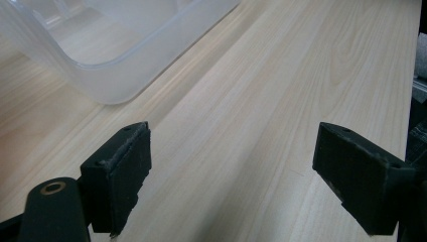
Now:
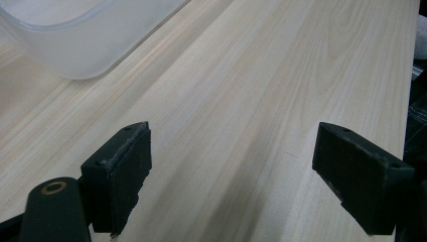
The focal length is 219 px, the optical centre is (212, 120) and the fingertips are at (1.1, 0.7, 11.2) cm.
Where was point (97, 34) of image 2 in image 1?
[130, 68]
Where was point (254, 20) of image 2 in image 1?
[262, 51]
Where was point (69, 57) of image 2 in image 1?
[107, 87]
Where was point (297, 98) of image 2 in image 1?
[302, 121]
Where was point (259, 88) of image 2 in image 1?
[267, 112]
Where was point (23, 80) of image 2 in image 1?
[66, 104]
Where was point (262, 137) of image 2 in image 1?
[269, 156]
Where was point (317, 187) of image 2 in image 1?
[320, 202]
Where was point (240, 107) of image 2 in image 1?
[249, 129]
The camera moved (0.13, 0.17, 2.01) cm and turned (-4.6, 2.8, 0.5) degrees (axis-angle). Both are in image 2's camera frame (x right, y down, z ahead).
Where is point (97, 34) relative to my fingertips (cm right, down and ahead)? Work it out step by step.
Same point in image 1: (130, 68)
Lens distortion: small
With the camera's turn undone = (130, 68) rotated by (4.6, -2.8, -0.5) degrees = (115, 49)
Disparity in x = 115 - 97 = 18 px
Pixels from centre = 115 - 212 = -97 px
Depth = (focal length * move right - pixels from centre * move ahead) / disparity = (219 * 0.13 - (-97) * 2.01) / 18 = (28.47 - (-194.97)) / 18 = 223.44 / 18 = 12.4 cm
Right of the camera = (x - centre x) * depth / focal length = (97 - 212) * 12.4 / 219 = -6.5 cm
Down from the camera = (y - centre y) * depth / focal length = (34 - 120) * 12.4 / 219 = -4.9 cm
From the fingertips = (right, down, depth) - fingertips = (-6.5, -4.9, 12.4) - (1.1, 0.7, 11.2) = (-7.6, -5.6, 1.2) cm
Between the fingers? no
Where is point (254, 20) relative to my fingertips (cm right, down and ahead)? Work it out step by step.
Same point in image 1: (262, 51)
Lens distortion: small, but the shift is too small to rely on once the turn is undone
Depth ~ 19.9 cm
Right of the camera = (x - centre x) * depth / focal length = (254 - 212) * 19.9 / 219 = 3.8 cm
Down from the camera = (y - centre y) * depth / focal length = (20 - 120) * 19.9 / 219 = -9.1 cm
From the fingertips = (right, down, depth) - fingertips = (3.8, -9.1, 19.9) - (1.1, 0.7, 11.2) = (2.7, -9.8, 8.7) cm
Between the fingers? no
